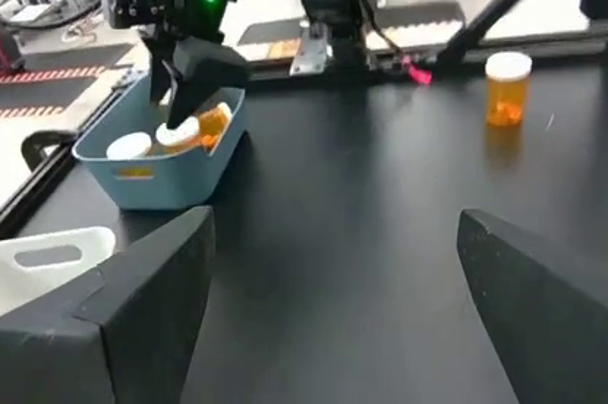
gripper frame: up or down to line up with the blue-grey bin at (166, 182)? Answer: down
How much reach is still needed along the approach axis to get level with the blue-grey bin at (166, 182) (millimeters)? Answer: 328
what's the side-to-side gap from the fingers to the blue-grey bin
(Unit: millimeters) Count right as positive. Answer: -138
